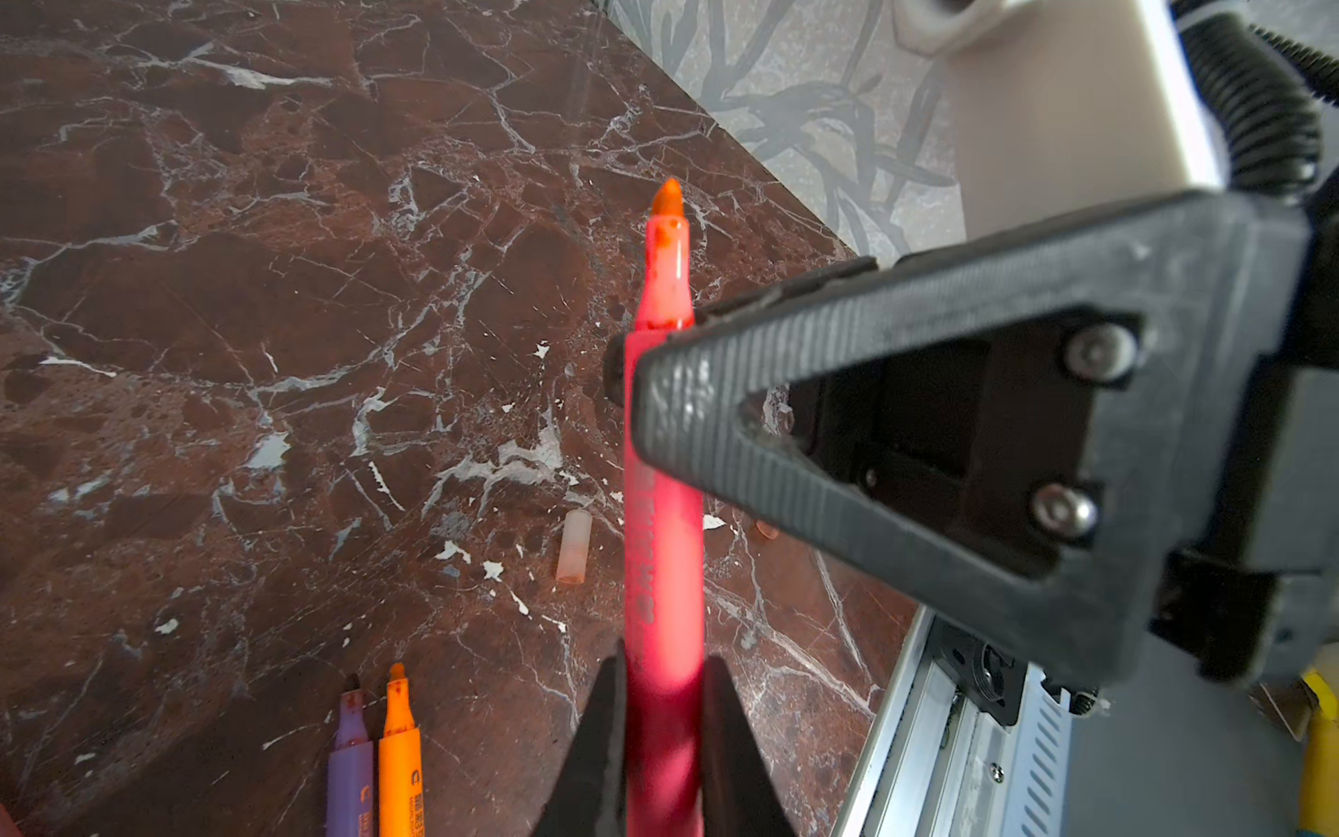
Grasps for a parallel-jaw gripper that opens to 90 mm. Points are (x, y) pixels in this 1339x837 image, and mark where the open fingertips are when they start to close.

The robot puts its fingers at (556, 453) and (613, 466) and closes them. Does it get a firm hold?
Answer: No

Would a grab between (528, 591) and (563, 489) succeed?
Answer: No

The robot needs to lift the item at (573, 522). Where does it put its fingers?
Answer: [[540, 543], [604, 555]]

